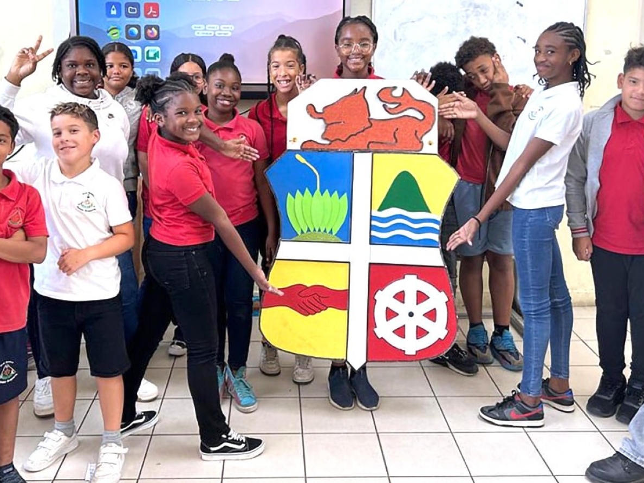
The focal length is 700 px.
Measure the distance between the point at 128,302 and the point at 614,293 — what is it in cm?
178

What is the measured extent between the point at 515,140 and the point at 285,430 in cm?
132

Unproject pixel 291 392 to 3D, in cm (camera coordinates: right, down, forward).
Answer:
(-12, 61, 280)

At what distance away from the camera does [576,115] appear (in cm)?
233

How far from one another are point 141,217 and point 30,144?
62cm

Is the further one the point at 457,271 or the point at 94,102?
the point at 457,271

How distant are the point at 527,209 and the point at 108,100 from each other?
151 cm

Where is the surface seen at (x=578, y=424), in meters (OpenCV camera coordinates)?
(0.94, 0.67, 2.54)

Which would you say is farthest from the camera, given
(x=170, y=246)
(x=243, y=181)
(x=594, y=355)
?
(x=594, y=355)

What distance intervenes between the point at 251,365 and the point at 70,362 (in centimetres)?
103

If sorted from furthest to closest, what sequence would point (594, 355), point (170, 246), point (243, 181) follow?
point (594, 355) > point (243, 181) > point (170, 246)

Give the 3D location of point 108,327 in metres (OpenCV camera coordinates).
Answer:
(-0.65, 0.26, 2.12)

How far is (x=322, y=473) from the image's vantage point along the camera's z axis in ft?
7.24

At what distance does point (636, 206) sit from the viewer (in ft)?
7.97

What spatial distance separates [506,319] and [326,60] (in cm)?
152

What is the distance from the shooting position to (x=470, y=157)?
291 centimetres

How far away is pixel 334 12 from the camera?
341 cm

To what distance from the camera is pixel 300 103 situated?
2.45 m

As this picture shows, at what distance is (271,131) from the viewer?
105 inches

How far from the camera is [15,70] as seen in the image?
2.29 metres

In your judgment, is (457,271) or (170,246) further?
(457,271)

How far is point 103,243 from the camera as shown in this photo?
2083mm

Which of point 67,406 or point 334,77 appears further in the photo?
point 334,77
